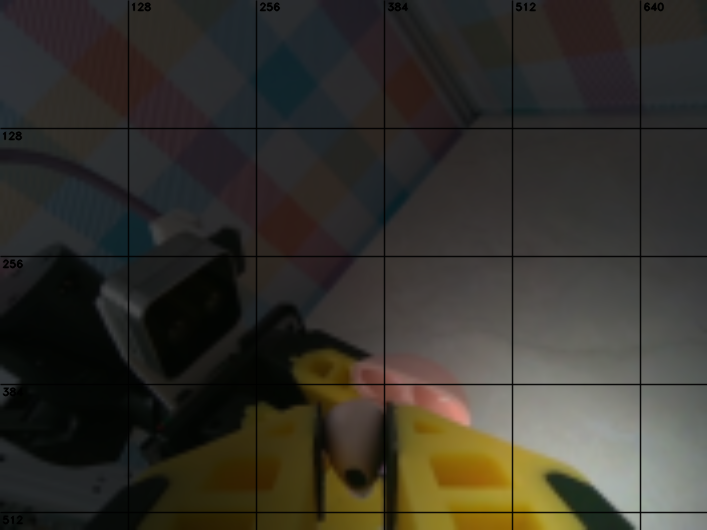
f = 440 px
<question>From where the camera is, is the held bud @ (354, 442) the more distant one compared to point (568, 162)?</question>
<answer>No</answer>
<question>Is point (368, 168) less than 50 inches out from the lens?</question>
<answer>Yes</answer>
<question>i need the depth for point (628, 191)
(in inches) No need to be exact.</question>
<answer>20</answer>
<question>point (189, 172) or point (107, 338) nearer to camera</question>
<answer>point (107, 338)</answer>
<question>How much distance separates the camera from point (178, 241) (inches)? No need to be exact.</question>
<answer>6</answer>
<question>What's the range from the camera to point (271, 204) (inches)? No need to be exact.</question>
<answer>30</answer>
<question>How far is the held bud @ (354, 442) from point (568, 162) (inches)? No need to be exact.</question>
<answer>25</answer>
